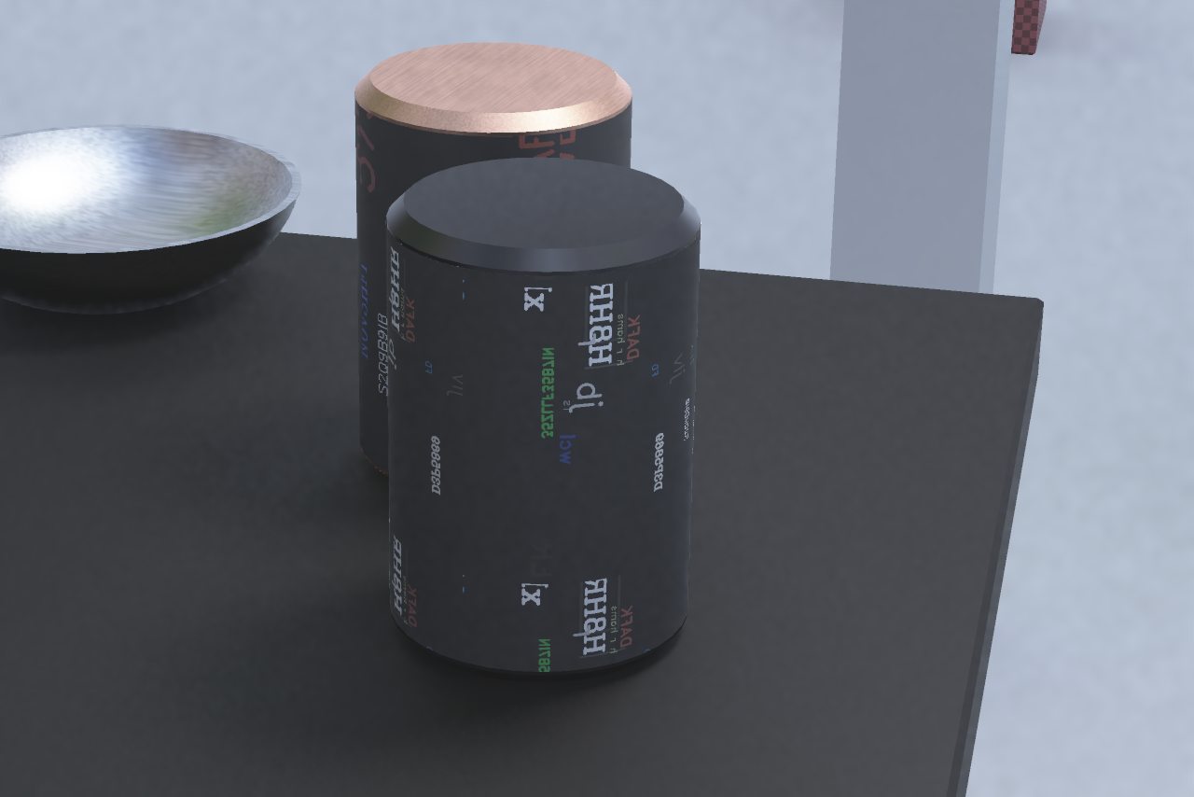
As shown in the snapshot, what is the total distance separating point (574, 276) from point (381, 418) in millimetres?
152

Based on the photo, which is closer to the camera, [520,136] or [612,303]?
[612,303]

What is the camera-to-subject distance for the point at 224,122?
3467 millimetres

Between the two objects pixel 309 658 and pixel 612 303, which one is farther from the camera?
pixel 309 658

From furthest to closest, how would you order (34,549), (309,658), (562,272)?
(34,549), (309,658), (562,272)

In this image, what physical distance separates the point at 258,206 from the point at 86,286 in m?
0.091

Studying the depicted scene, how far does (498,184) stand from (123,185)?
1.038 ft

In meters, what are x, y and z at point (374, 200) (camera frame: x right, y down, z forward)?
(-0.059, -0.052, 0.774)

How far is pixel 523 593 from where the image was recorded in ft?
2.255

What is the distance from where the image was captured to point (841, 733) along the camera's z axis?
26.80 inches

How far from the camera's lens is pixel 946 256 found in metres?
2.038

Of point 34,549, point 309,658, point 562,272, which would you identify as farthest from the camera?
point 34,549

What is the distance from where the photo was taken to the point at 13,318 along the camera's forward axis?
35.97 inches

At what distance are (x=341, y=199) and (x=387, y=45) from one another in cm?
61.2

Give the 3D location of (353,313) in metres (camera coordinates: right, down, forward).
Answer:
(-0.077, -0.027, 0.923)

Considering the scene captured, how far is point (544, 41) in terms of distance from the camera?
12.511 feet

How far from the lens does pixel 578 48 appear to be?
3.784m

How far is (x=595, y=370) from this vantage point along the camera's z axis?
2.190ft

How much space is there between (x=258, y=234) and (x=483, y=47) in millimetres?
130

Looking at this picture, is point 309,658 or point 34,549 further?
point 34,549

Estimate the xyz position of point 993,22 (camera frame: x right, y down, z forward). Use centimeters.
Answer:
(26.7, -25.2, 196.9)

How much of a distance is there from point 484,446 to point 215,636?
3.69 inches

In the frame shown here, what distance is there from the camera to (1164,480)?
2565mm
